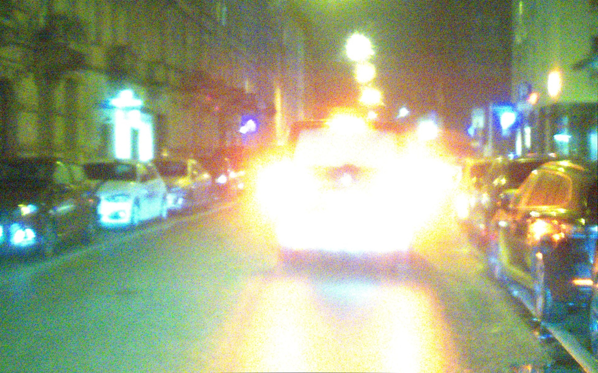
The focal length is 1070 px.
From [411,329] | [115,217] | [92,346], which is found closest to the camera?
[92,346]

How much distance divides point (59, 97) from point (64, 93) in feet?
0.61

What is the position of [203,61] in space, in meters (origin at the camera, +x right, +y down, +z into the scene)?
(-4.77, -6.12, 54.16)

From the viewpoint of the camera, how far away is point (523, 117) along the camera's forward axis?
29.9 metres

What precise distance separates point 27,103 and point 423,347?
21.3 meters

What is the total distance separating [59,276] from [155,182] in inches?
350

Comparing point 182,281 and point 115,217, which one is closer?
point 182,281

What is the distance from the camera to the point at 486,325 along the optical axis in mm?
9489

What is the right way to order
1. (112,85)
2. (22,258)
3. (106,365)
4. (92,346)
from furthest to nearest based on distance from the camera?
(112,85), (22,258), (92,346), (106,365)

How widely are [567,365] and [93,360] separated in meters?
3.79

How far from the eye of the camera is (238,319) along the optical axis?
9536mm

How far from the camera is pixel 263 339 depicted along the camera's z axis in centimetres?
857

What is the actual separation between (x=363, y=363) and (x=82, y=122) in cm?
2686

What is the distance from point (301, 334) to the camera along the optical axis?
8793 mm

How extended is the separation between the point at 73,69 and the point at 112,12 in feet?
19.7

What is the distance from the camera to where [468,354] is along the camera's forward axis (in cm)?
830

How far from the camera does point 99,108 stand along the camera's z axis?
34551 mm

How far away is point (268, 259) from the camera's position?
575 inches

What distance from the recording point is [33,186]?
1545 cm

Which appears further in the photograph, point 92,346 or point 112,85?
point 112,85

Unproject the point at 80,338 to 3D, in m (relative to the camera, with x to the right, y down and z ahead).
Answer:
(-1.76, 1.26, 8.70)

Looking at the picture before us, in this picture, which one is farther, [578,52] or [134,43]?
[578,52]

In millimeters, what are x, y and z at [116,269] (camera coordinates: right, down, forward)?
(-2322, 1102, 13692)
